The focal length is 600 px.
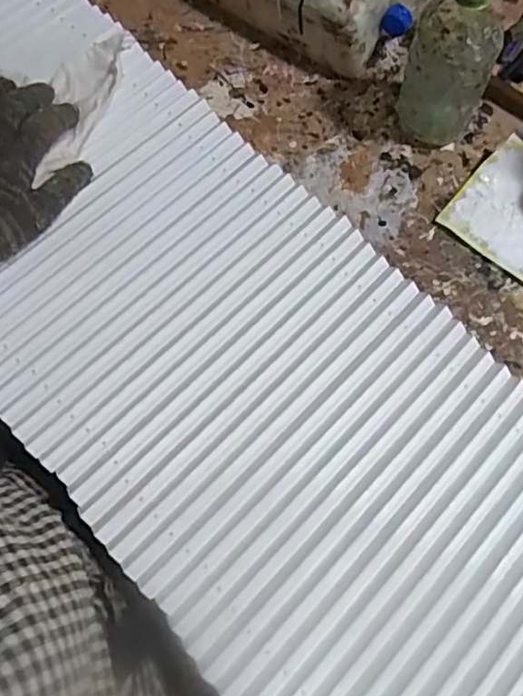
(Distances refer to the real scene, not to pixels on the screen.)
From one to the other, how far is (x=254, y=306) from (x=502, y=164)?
306 millimetres

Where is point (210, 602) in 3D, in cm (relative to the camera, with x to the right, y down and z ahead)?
(-3.2, 16.4, 41.9)

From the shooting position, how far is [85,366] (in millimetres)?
463

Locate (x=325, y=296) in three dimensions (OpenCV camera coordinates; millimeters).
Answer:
(51, -41, 473)

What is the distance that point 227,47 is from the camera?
616 millimetres

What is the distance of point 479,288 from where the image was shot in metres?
0.569

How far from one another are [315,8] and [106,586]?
513 millimetres

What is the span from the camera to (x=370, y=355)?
461 mm

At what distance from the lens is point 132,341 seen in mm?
468

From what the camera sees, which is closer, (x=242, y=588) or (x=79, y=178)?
(x=242, y=588)

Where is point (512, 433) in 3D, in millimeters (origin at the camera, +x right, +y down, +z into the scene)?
(184, 62, 441)

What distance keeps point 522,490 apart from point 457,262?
23.2 centimetres

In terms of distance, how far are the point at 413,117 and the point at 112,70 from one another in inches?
11.17

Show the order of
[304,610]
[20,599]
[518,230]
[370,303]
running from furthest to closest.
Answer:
[518,230]
[370,303]
[304,610]
[20,599]

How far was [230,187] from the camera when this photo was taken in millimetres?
496

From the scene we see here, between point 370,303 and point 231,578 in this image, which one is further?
point 370,303

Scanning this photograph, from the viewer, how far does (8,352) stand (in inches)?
18.24

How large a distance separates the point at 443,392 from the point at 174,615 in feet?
0.785

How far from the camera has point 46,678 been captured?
10.64 inches

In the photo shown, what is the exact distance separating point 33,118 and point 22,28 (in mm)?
135

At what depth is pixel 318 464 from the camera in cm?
44.3

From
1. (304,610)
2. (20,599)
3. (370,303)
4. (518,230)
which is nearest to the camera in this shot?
(20,599)
